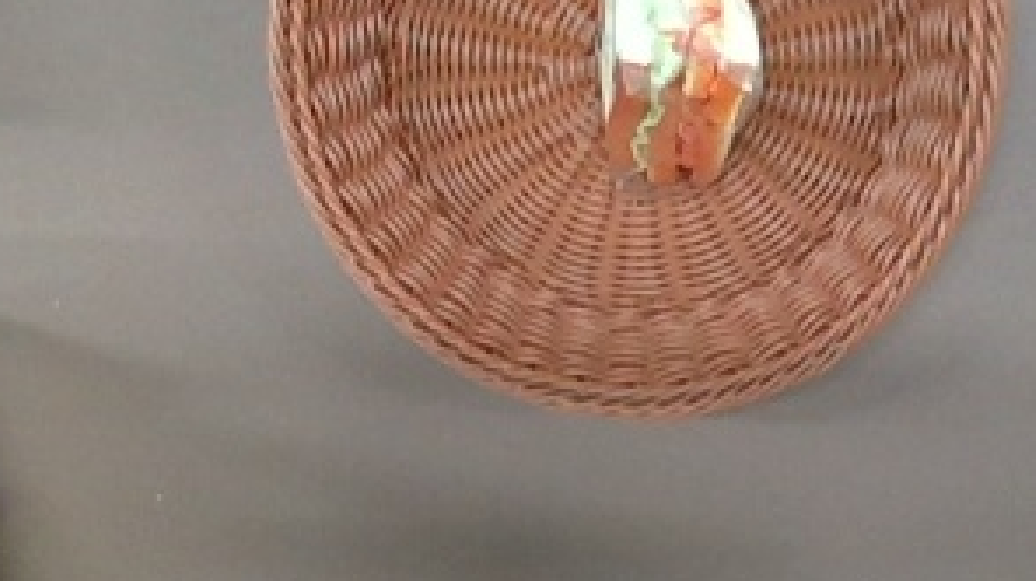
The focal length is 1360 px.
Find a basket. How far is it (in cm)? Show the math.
Pixel: (435, 22)
Edges: (276, 7), (1002, 56)
Size in pixels = √((1002 − 276)² + (56 − 7)²) = 728 px
True size ≈ 28.8 cm
Distance from the camera = focal length × true size / size in pixels = 1360 × 28.8 / 728 = 53.8 cm
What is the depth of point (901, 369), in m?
0.62
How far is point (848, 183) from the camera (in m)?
0.58
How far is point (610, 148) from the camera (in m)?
0.55
